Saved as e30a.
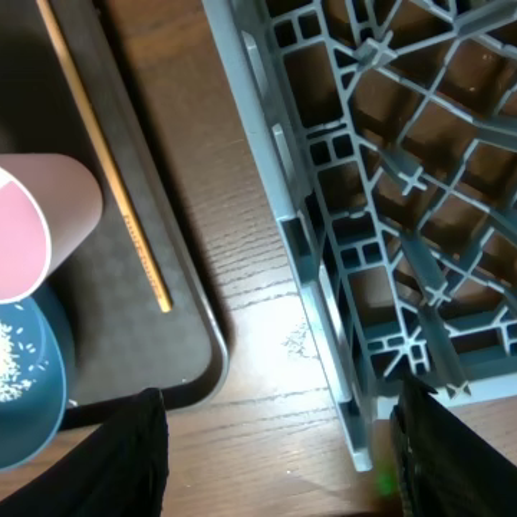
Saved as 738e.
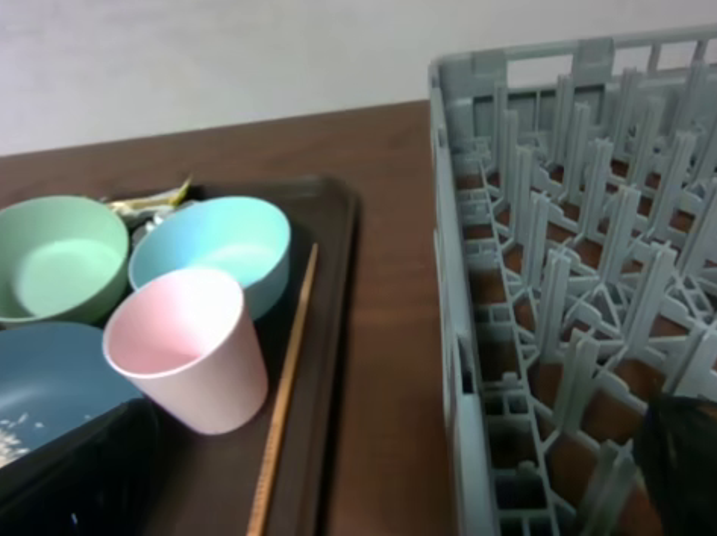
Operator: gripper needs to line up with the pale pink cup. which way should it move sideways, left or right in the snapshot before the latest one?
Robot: Left
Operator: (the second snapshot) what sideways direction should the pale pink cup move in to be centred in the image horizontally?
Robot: Right
